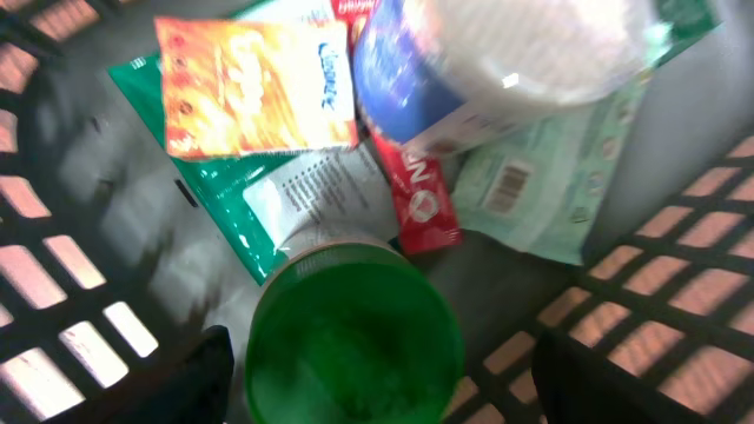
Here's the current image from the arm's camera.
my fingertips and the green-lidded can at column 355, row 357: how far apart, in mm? It's 18mm.
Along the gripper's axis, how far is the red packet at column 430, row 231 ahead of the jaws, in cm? Looks like 9.0cm.
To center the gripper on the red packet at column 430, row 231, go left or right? Pretty sure it's right.
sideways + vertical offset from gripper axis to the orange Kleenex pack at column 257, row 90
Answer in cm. You'd move 4.7cm left and 4.9cm up.
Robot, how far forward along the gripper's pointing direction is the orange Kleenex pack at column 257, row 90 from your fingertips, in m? About 0.084m, forward only.
